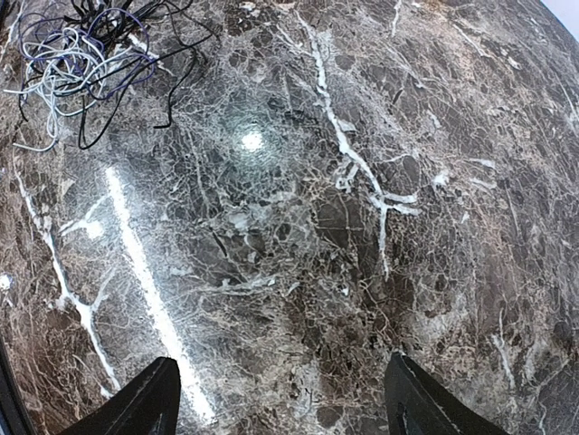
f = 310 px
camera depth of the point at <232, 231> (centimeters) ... 19.2
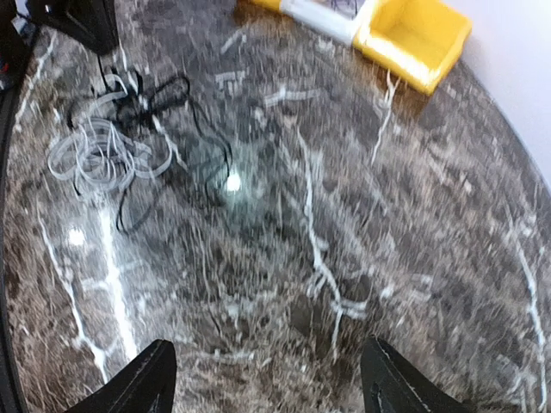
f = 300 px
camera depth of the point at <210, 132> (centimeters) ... 29.9
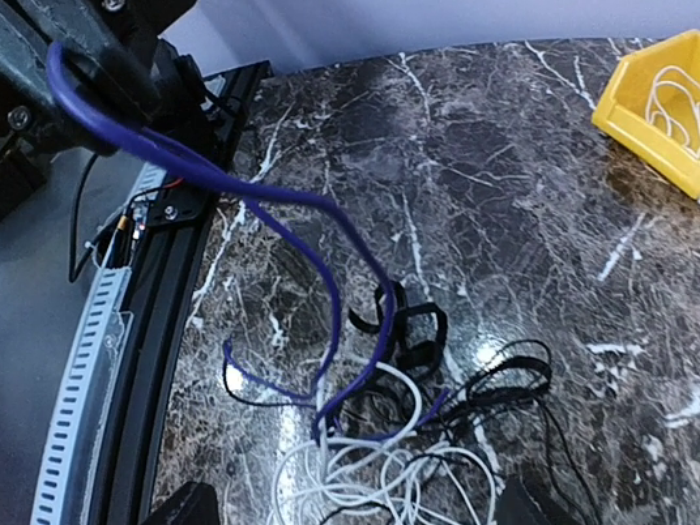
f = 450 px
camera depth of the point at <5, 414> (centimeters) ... 33.0
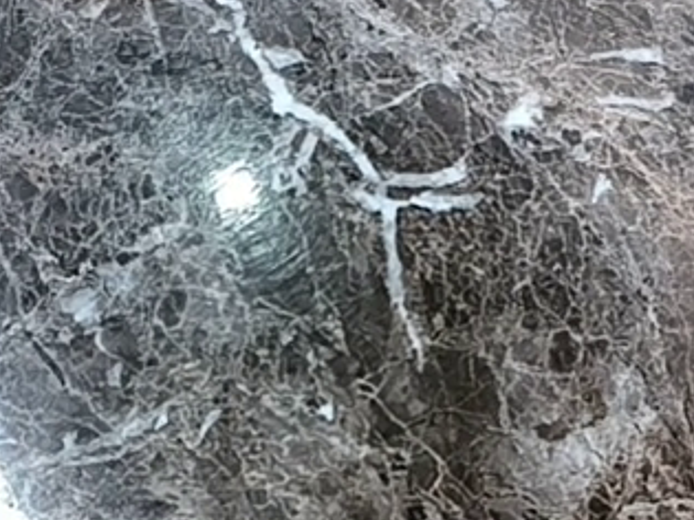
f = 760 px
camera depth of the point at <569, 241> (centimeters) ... 19.7
